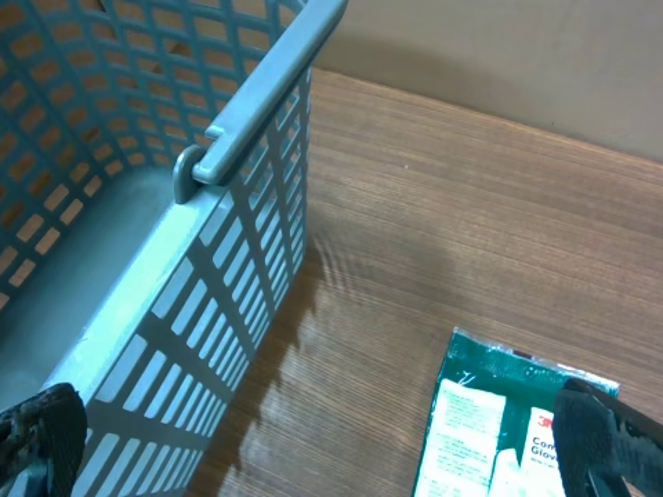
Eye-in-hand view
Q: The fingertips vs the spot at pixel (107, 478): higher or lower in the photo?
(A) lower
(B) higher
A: B
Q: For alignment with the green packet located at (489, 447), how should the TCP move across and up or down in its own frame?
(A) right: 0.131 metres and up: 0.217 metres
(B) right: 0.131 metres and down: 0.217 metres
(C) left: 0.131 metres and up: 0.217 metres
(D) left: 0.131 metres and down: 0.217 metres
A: B
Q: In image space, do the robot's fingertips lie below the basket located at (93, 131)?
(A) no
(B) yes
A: B
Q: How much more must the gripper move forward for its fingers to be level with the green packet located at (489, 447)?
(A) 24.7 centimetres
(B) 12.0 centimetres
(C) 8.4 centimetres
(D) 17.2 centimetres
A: D
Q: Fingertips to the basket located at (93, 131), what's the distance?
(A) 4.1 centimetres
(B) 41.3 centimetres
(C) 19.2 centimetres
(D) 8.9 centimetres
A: B
